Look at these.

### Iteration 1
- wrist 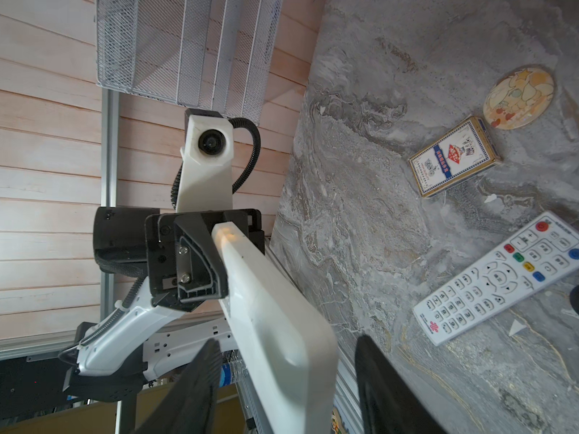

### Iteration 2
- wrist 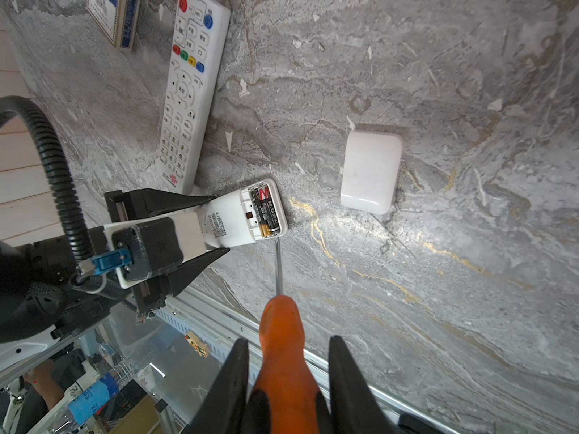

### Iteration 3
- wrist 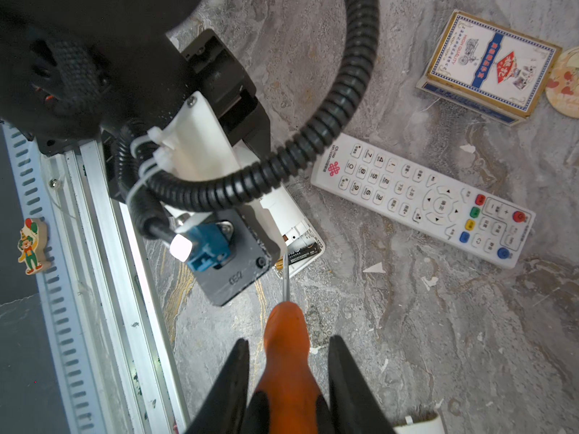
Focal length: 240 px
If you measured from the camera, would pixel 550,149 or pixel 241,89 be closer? pixel 241,89
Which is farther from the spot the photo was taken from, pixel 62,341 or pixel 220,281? pixel 62,341
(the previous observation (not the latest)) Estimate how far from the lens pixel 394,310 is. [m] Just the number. 0.21
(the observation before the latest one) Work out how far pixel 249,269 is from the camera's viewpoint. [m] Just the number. 0.30
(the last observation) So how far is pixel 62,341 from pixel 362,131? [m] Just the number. 0.38
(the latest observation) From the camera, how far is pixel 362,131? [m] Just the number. 0.23
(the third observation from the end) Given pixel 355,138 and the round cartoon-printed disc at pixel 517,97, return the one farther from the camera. pixel 355,138
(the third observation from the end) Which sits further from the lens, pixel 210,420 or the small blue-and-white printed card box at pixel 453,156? small blue-and-white printed card box at pixel 453,156
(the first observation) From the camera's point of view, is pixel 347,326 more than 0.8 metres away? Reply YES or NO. NO
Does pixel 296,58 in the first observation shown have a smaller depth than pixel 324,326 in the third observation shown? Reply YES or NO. NO
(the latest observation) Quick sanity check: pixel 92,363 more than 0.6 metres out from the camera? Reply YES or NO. NO
